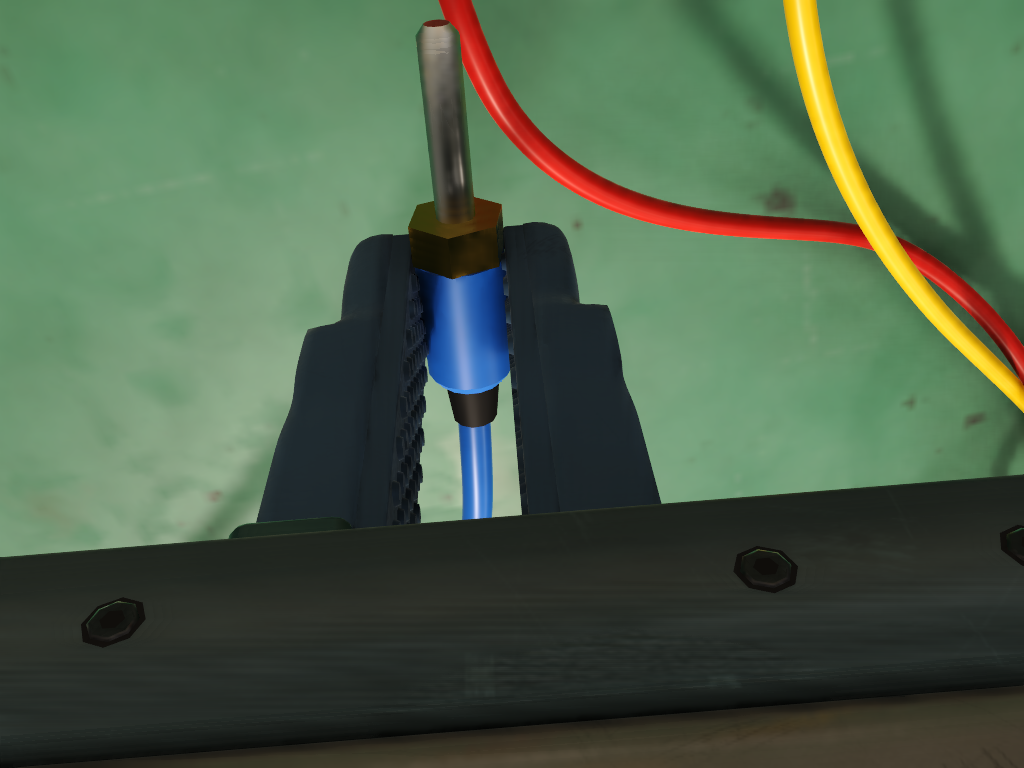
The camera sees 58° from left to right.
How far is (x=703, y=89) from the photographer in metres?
0.250

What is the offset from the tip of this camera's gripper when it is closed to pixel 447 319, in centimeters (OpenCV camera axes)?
(-0.2, 0.8, -1.1)

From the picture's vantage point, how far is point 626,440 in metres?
0.106

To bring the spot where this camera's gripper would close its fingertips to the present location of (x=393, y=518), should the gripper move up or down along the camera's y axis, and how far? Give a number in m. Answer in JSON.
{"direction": "down", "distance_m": 0.033}

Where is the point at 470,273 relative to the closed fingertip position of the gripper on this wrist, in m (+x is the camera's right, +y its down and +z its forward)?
(0.002, 0.001, -0.016)

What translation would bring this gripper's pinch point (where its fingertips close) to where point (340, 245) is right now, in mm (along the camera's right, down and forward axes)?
(-42, -22, 108)

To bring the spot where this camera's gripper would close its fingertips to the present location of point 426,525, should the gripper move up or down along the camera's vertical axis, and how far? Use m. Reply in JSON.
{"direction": "down", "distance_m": 0.030}

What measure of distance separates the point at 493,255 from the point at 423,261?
11mm

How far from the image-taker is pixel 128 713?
0.065 m

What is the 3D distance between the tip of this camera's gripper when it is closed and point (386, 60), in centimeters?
10.5

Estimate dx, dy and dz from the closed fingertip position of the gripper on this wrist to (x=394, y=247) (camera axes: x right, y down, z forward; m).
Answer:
(-0.011, -0.004, -0.010)

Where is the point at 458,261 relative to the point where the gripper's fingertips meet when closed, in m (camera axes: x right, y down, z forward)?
(0.000, -0.001, -0.018)

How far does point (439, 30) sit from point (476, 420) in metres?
0.068

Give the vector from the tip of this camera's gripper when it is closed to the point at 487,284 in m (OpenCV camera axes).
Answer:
(0.005, 0.002, -0.014)

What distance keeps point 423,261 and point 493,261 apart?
0.011 metres

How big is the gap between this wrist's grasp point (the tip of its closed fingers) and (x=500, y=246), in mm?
15

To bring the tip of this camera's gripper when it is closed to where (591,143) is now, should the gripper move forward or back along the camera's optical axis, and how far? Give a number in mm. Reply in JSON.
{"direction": "forward", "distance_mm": 94}

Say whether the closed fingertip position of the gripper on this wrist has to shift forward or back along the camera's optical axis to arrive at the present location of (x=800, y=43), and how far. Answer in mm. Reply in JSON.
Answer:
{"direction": "forward", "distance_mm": 22}

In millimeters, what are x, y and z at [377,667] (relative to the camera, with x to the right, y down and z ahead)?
(-10, 20, 67)

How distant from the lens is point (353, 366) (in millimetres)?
122
